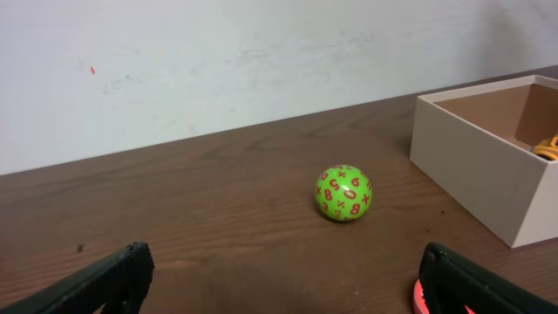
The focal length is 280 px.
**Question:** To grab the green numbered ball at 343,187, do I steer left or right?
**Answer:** right

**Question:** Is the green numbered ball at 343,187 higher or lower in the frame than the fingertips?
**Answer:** higher

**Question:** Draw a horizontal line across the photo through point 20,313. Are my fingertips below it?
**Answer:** no

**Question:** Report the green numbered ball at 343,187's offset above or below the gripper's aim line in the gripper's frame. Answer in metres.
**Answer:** down by 0.09

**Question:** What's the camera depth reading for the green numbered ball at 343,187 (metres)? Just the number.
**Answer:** 0.31

